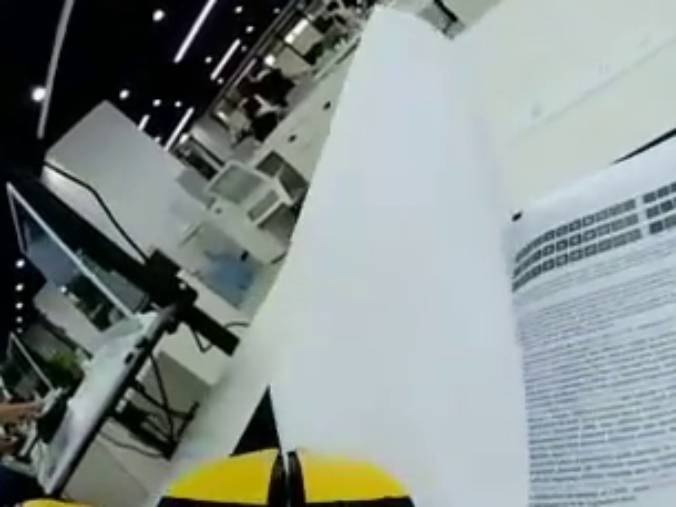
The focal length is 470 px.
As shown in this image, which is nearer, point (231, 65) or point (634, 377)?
point (634, 377)

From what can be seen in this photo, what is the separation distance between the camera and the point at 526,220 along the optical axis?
0.31m

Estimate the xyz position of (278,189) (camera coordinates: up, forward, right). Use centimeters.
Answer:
(45.6, 327.6, -41.9)

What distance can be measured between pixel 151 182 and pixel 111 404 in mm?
4420

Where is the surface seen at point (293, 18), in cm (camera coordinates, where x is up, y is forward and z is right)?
(295.9, 536.3, -48.8)

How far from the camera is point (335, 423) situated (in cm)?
12.8

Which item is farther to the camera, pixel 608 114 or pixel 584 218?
pixel 608 114

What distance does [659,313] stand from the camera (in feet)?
0.56

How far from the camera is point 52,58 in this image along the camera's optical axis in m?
3.14

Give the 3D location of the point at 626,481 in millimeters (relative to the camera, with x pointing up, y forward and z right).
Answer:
(-82, 134, 109)

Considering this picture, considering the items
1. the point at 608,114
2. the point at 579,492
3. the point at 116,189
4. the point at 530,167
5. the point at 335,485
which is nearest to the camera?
the point at 335,485

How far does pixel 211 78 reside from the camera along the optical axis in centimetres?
526.9

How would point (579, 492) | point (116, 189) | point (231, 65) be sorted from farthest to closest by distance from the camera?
point (231, 65) > point (116, 189) > point (579, 492)

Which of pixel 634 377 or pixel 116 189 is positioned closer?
pixel 634 377

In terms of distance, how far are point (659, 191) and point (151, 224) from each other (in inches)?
181.04

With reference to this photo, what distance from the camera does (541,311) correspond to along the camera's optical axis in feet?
0.78

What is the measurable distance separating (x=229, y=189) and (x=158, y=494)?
310.2cm

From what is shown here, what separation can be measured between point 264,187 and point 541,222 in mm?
3139

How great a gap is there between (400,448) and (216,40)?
19.649 ft

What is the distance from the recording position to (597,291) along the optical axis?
0.699 ft

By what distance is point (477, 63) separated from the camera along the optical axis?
67.9cm

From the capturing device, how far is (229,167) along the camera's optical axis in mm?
3301

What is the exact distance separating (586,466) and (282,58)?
5.76 m
